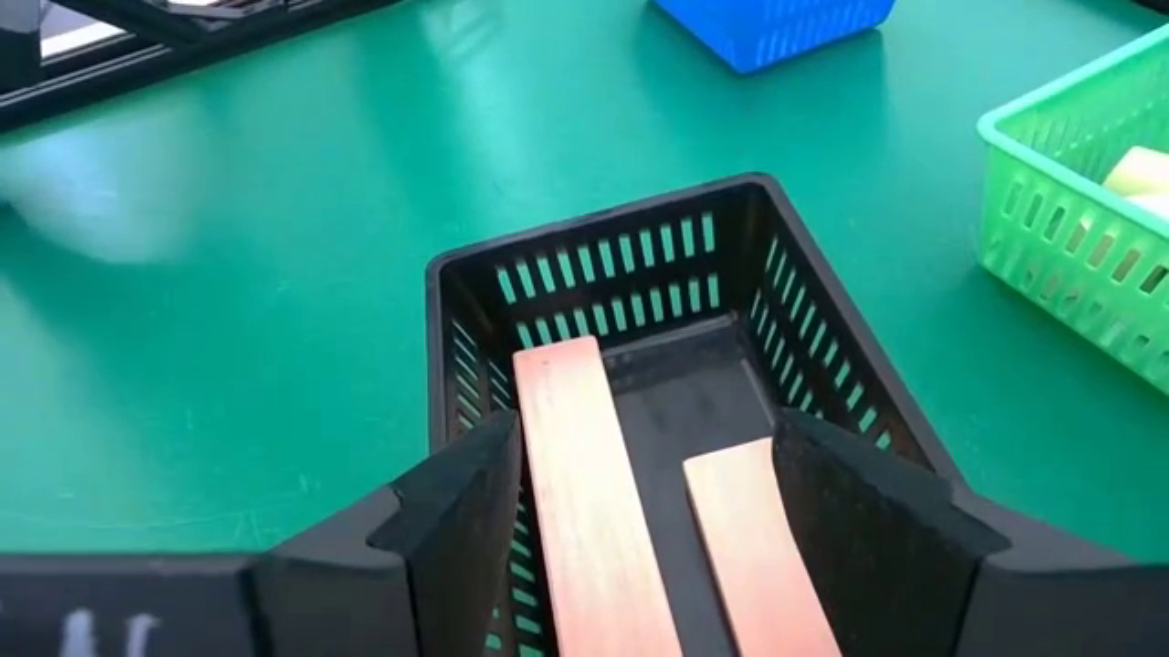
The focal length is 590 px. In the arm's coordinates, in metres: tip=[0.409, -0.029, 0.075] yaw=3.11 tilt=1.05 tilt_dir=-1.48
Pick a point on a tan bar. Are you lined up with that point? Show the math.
Tan bar: pixel (585, 502)
Spot straight below the gripper: (676, 560)
Gap right in the image ≈ -0.022 m
Gap up in the image ≈ 0.011 m
Image right, in the arm's axes = (cos(yaw), sin(yaw)) = (cos(3.11), sin(3.11)) = (-1.000, 0.032)
Image up, in the arm's axes = (-sin(yaw), cos(yaw)) = (-0.032, -1.000)
Move = gap right × image right + gap up × image up = -0.022 × (-1.000, 0.032) + 0.011 × (-0.032, -1.000) = (0.022, -0.012) m
New position = tip + move = (0.409, -0.029) + (0.022, -0.012) = (0.431, -0.041) m
Length of the move = √(0.022² + (-0.012)²) = 0.025 m
Lined up (within 0.02 m)? 0.025 ≥ 0.02, so no
